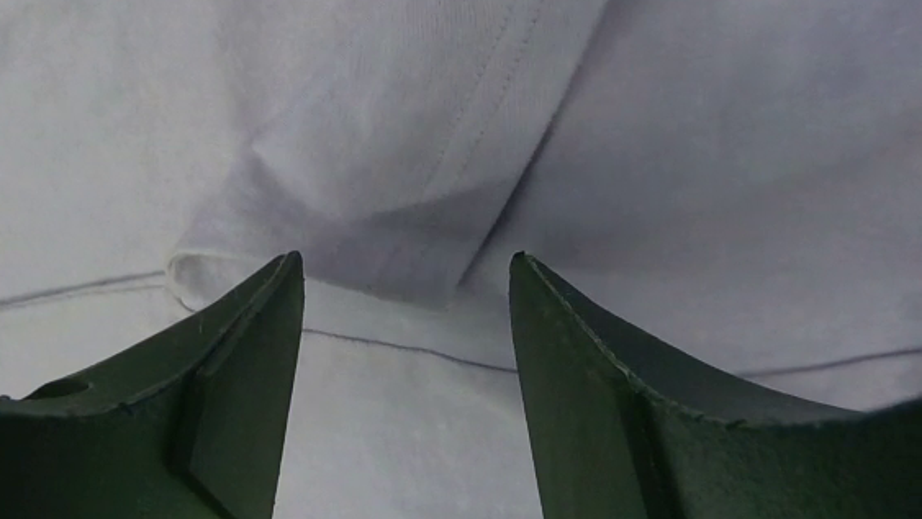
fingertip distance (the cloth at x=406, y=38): 5.6 cm
